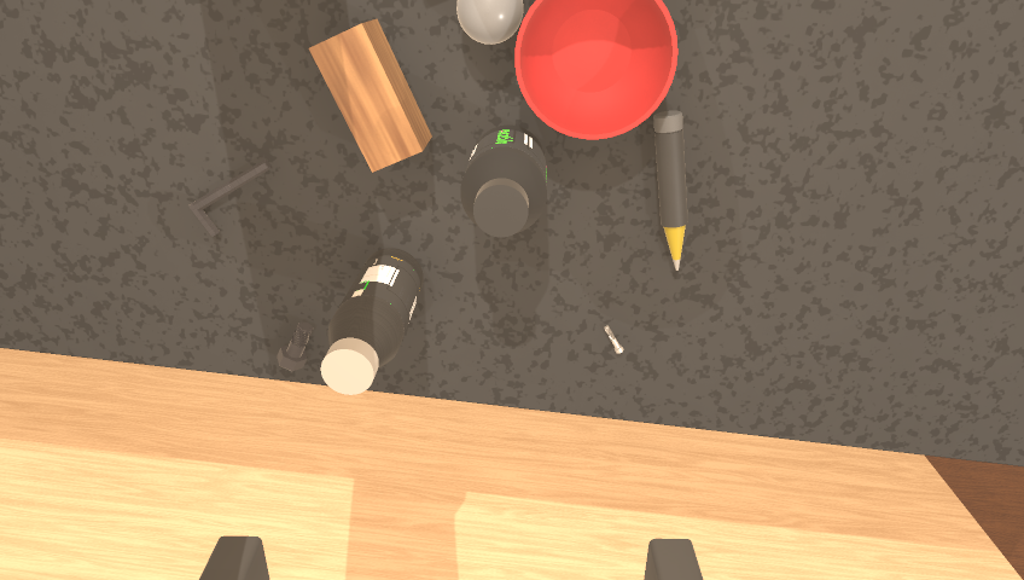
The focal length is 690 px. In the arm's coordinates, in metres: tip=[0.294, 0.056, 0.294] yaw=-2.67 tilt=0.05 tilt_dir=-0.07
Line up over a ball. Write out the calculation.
Ball: at (489, 18)
Spot straight below the gripper: (506, 211)
Error right in the picture ~ -0.013 m
Error up in the picture ~ 0.093 m
Picture right, in the arm's axes = (cos(yaw), sin(yaw)) = (cos(-2.67), sin(-2.67)) = (-0.891, -0.454)
Picture up, in the arm's axes = (-sin(yaw), cos(yaw)) = (0.454, -0.891)
Move = error right * picture right + error up * picture up = -0.013 * (-0.891, -0.454) + 0.093 * (0.454, -0.891) = (0.054, -0.077) m
New position = tip + move = (0.294, 0.056) + (0.054, -0.077) = (0.348, -0.021) m
Distance to move = sqrt(0.054**2 + (-0.077)**2) = 0.094 m
Lined up before moving (within 0.02 m)? 0.094 >= 0.02, so no
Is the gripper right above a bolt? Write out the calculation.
Bolt: at (614, 340)
Spot straight below the gripper: (506, 211)
Error right in the picture ~ 0.077 m
Error up in the picture ~ -0.133 m
Picture right, in the arm's axes = (cos(yaw), sin(yaw)) = (cos(-2.67), sin(-2.67)) = (-0.891, -0.454)
Picture up, in the arm's axes = (-sin(yaw), cos(yaw)) = (0.454, -0.891)
Move = error right * picture right + error up * picture up = 0.077 * (-0.891, -0.454) + (-0.133) * (0.454, -0.891) = (-0.129, 0.084) m
New position = tip + move = (0.294, 0.056) + (-0.129, 0.084) = (0.165, 0.140) m
Distance to move = sqrt((-0.129)**2 + 0.084**2) = 0.154 m
Lined up (within 0.02 m)? 0.154 >= 0.02, so no
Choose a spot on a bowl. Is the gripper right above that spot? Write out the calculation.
Bowl: at (595, 63)
Spot straight below the gripper: (506, 211)
Error right in the picture ~ 0.052 m
Error up in the picture ~ 0.066 m
Picture right, in the arm's axes = (cos(yaw), sin(yaw)) = (cos(-2.67), sin(-2.67)) = (-0.891, -0.454)
Picture up, in the arm's axes = (-sin(yaw), cos(yaw)) = (0.454, -0.891)
Move = error right * picture right + error up * picture up = 0.052 * (-0.891, -0.454) + 0.066 * (0.454, -0.891) = (-0.016, -0.082) m
New position = tip + move = (0.294, 0.056) + (-0.016, -0.082) = (0.278, -0.026) m
Distance to move = sqrt((-0.016)**2 + (-0.082)**2) = 0.084 m
Lined up (within 0.02 m)? 0.084 >= 0.02, so no
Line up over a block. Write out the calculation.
Block: at (372, 94)
Spot straight below the gripper: (506, 211)
Error right in the picture ~ -0.083 m
Error up in the picture ~ 0.050 m
Picture right, in the arm's axes = (cos(yaw), sin(yaw)) = (cos(-2.67), sin(-2.67)) = (-0.891, -0.454)
Picture up, in the arm's axes = (-sin(yaw), cos(yaw)) = (0.454, -0.891)
Move = error right * picture right + error up * picture up = -0.083 * (-0.891, -0.454) + 0.050 * (0.454, -0.891) = (0.097, -0.007) m
New position = tip + move = (0.294, 0.056) + (0.097, -0.007) = (0.391, 0.049) m
Distance to move = sqrt(0.097**2 + (-0.007)**2) = 0.097 m
Lined up before moving (within 0.02 m)? 0.097 >= 0.02, so no
